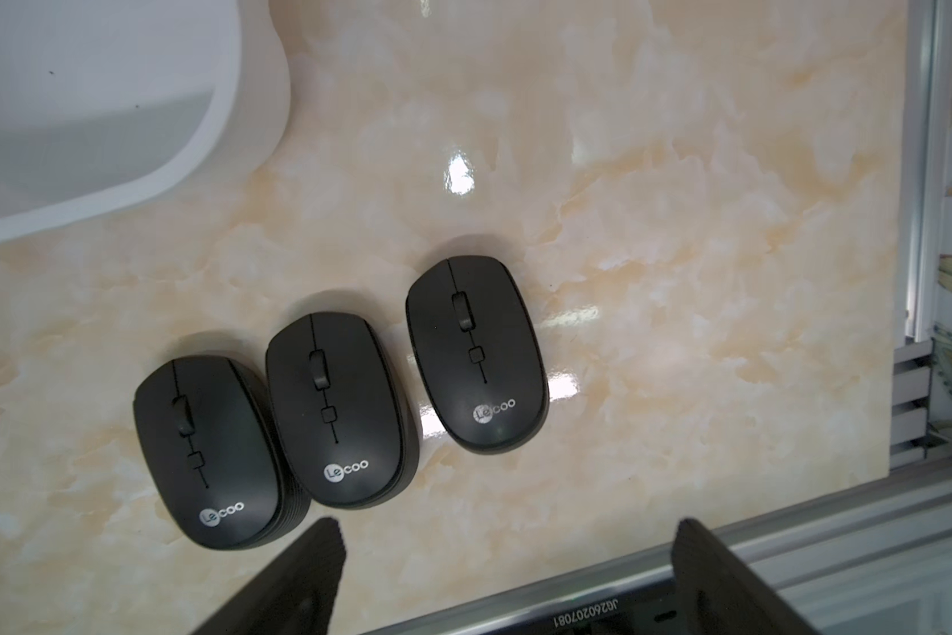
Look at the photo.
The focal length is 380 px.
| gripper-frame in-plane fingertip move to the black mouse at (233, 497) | left by 12.8 cm, then down by 5.6 cm |
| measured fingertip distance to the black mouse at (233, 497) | 15.2 cm |
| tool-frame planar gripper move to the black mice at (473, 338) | left by 1.8 cm, then up by 0.6 cm |
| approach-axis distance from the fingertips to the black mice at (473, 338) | 9.3 cm |
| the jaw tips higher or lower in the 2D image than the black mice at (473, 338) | lower |
